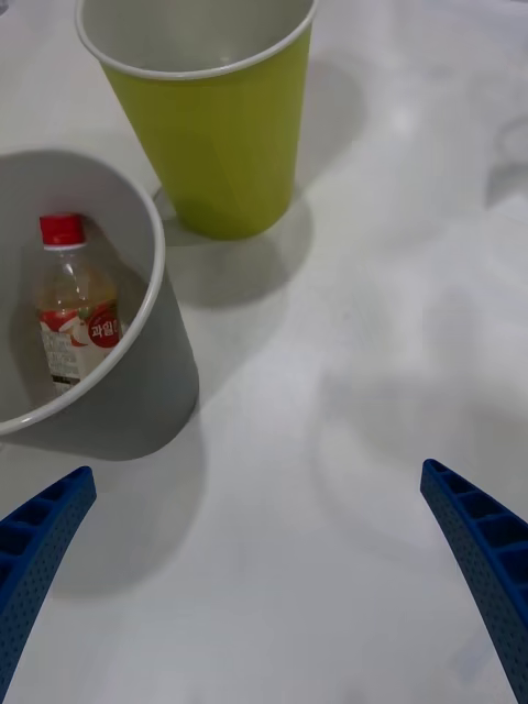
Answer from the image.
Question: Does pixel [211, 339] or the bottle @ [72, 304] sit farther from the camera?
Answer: pixel [211, 339]

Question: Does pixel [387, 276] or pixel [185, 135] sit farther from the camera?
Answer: pixel [387, 276]

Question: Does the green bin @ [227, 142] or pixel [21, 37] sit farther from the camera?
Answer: pixel [21, 37]

